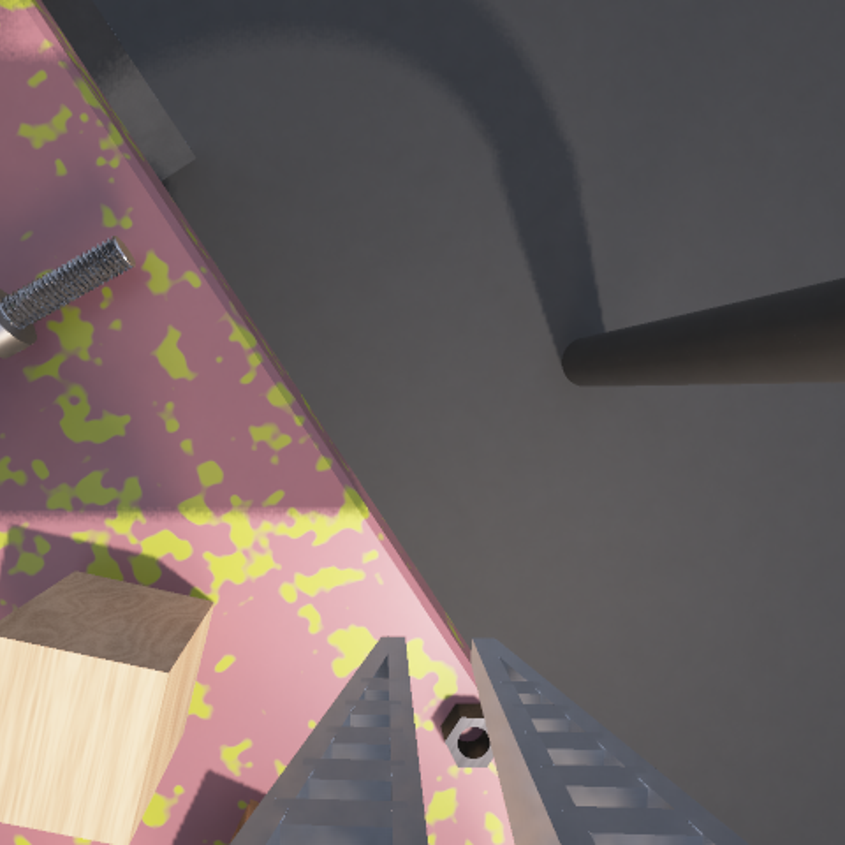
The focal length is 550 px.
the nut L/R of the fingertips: right
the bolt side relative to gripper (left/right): left
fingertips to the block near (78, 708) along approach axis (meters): 0.007
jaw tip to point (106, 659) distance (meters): 0.063
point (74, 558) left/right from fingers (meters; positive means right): -0.087
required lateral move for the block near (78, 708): left
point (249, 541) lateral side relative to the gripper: left
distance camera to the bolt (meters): 0.123
